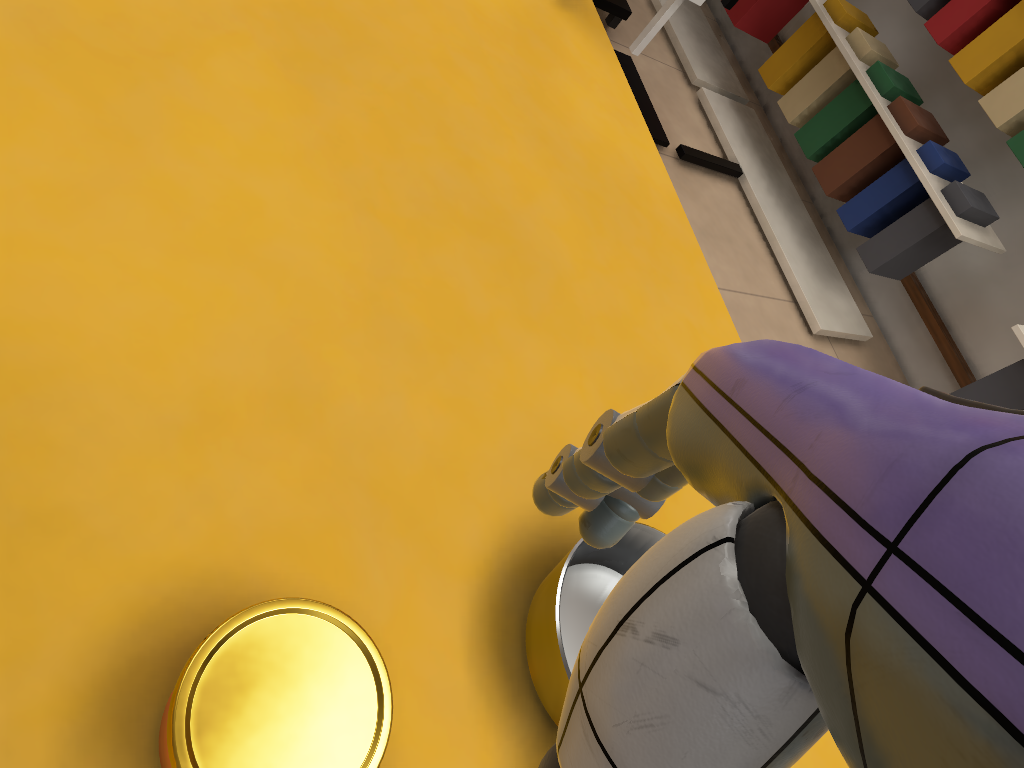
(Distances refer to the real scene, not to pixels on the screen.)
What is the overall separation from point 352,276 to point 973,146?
297.3cm

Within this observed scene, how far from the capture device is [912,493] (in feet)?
0.22

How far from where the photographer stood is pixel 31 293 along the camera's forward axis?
379 mm

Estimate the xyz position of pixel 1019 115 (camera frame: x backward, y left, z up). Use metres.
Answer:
(-2.139, -1.520, 0.804)

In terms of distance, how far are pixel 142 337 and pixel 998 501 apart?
0.42m

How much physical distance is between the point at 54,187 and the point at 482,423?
29.7 cm

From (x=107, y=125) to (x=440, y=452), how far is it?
11.71 inches

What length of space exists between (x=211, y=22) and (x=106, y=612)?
0.44 metres

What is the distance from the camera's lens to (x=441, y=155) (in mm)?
625

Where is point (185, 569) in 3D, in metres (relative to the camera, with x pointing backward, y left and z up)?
(-0.356, 0.163, -0.092)

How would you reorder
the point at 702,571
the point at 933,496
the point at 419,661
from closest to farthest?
the point at 933,496 < the point at 702,571 < the point at 419,661

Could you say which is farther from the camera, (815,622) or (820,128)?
(820,128)

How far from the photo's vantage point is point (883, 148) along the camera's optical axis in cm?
243.3

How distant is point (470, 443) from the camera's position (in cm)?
49.1

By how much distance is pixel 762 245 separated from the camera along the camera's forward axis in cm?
271.9

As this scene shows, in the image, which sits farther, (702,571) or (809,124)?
(809,124)

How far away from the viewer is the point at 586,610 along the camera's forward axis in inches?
18.53

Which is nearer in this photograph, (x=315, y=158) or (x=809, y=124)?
(x=315, y=158)

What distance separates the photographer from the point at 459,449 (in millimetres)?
483

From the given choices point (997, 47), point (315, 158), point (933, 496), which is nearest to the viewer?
point (933, 496)

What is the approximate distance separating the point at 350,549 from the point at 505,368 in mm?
193

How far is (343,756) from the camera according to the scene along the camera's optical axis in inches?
11.86

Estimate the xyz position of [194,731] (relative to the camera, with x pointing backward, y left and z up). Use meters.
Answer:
(-0.277, 0.123, -0.135)
